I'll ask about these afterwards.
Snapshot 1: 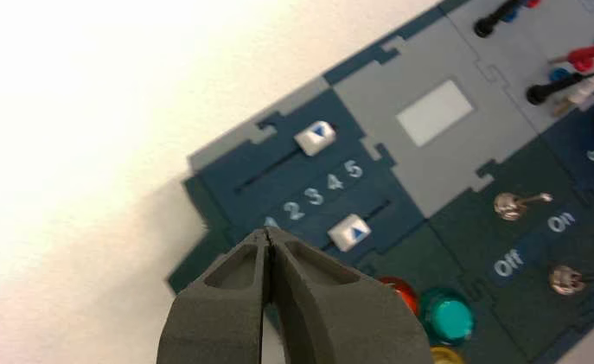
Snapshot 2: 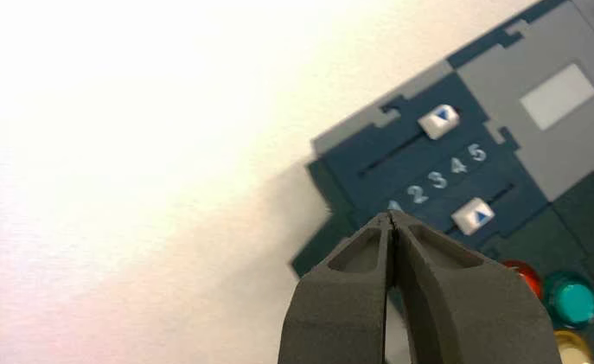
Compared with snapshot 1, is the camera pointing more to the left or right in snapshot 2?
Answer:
Left.
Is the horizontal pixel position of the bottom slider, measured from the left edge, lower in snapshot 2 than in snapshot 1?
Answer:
No.
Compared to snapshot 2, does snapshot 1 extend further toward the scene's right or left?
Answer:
Right.
